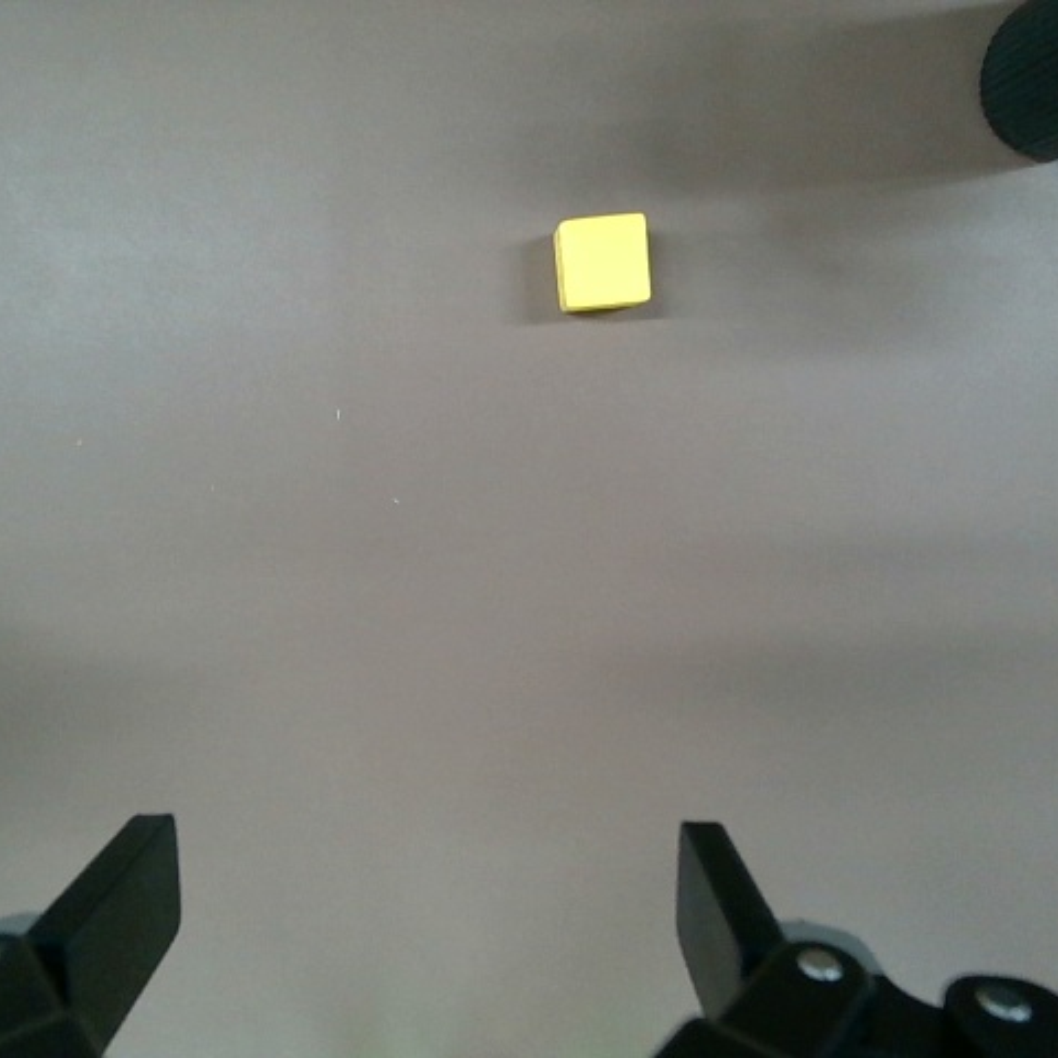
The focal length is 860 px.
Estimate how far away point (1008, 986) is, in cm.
10.1
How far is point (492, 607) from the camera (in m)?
0.583
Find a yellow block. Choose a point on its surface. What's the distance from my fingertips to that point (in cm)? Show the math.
Where the fingertips would meet: at (436, 843), depth ≈ 16.4 cm
Yellow block: at (602, 252), depth ≈ 48.5 cm
Forward = object depth − fingertip depth = 48.5 − 16.4 = 32.1 cm
Right of the fingertips ≈ 7.3 cm
Down from the fingertips ≈ -21.9 cm
Straight-line distance = √(forward² + right² + down²) = √(32.1² + 7.3² + (-21.9)²) = 39.5 cm
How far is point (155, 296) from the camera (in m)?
0.547
